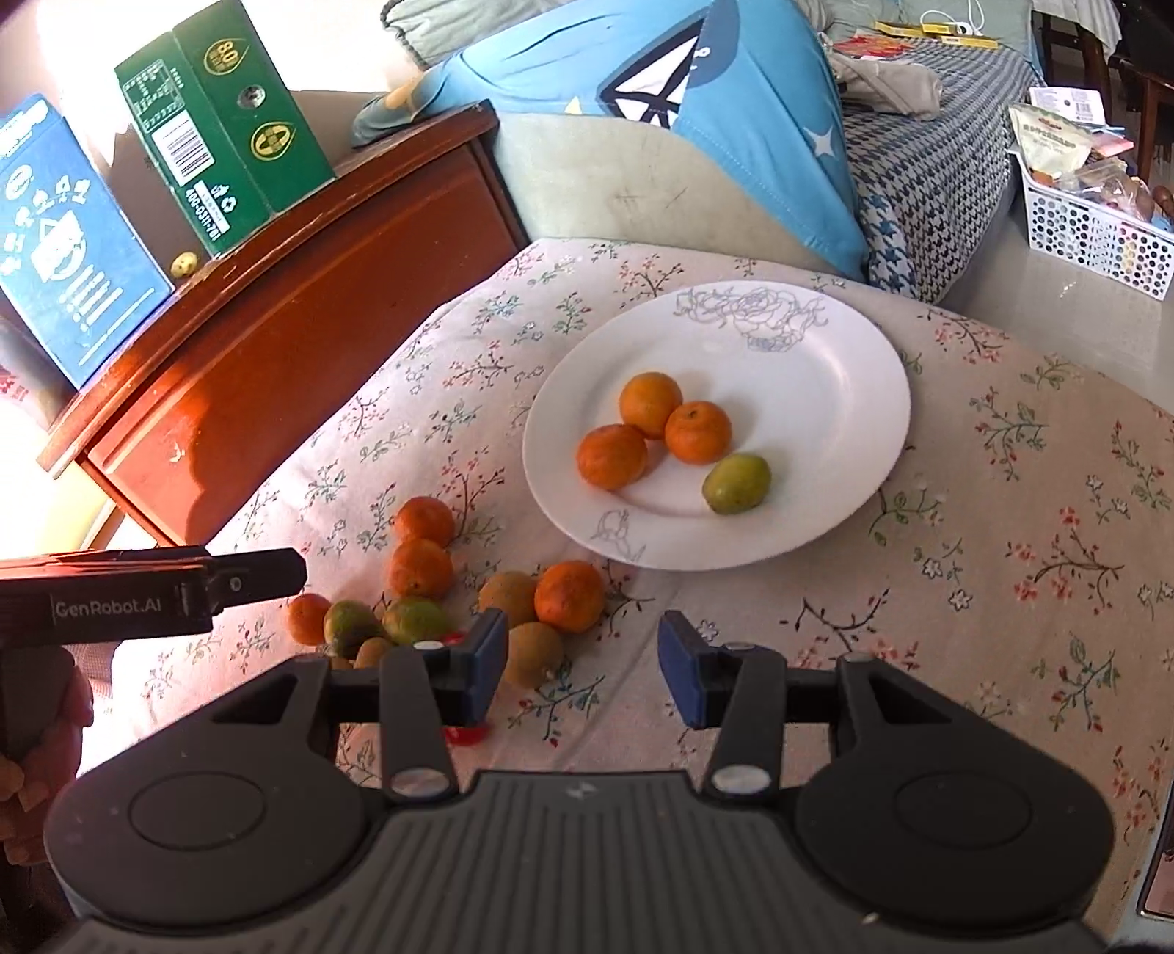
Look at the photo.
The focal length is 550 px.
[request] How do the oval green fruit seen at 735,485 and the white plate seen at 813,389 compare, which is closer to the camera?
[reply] the oval green fruit
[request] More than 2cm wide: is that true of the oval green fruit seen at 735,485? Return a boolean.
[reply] true
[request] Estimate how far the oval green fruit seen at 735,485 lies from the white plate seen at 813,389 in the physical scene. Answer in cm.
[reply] 8.4cm
